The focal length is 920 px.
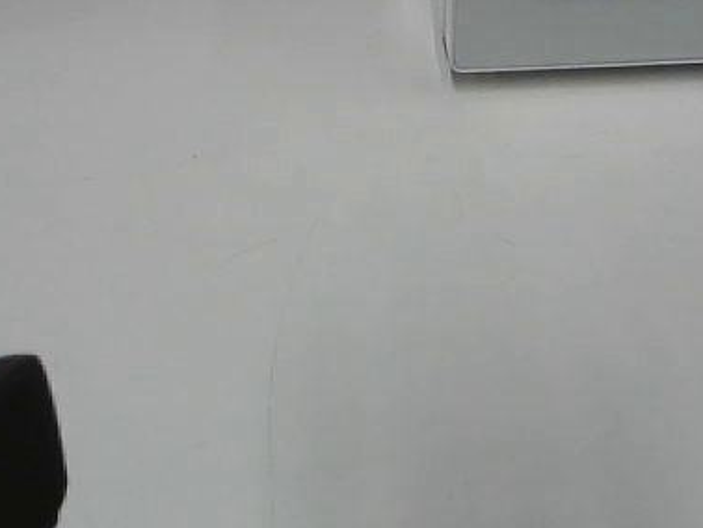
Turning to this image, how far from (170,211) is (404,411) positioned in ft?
0.56

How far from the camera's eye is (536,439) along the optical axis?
0.39 meters

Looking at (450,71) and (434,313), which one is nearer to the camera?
(434,313)

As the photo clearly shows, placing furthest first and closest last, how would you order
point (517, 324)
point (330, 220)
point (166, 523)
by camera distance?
point (330, 220), point (517, 324), point (166, 523)

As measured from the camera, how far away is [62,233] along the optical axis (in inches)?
19.02

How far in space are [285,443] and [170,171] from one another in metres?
0.18

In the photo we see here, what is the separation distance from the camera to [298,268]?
459mm

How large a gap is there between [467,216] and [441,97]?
9.1 centimetres

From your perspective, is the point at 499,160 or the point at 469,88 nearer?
the point at 499,160

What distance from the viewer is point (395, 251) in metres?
0.46

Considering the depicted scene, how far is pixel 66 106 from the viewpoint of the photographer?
1.780 ft

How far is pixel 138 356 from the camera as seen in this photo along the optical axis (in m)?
0.43

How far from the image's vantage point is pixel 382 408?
16.08 inches

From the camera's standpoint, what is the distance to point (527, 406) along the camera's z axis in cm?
40.3

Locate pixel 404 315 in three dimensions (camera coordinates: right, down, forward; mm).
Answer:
(25, 24, 437)

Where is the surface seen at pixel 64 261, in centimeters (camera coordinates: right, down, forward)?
(-14.2, -0.2, 47.2)

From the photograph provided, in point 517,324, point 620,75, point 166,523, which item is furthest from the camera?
point 620,75

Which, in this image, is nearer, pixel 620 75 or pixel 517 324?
pixel 517 324

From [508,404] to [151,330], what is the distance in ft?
0.56

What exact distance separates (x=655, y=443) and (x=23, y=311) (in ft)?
0.98

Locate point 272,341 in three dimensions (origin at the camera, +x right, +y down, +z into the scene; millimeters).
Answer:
(-37, 36, 434)

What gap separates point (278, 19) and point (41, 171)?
0.570 ft

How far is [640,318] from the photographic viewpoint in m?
0.43
